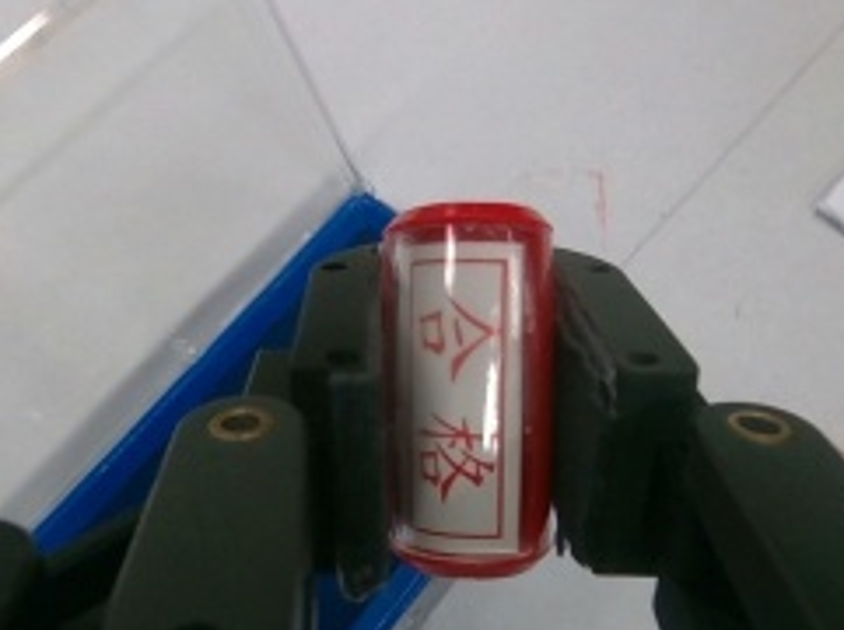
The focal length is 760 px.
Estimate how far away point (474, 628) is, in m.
0.190
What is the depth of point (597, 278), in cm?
10.4
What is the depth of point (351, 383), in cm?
8.2
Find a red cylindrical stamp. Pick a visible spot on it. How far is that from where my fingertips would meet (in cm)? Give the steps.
Where the fingertips would meet: pixel (439, 352), depth ≈ 10.8 cm
Red cylindrical stamp: pixel (464, 253), depth ≈ 9.5 cm
Ahead = object depth - fingertip depth = 9.5 - 10.8 = -1.3 cm
Right of the fingertips ≈ 0.2 cm
Down from the fingertips ≈ -1.2 cm
Total distance = √(ahead² + right² + down²) = √((-1.3)² + 0.2² + (-1.2)²) = 1.8 cm
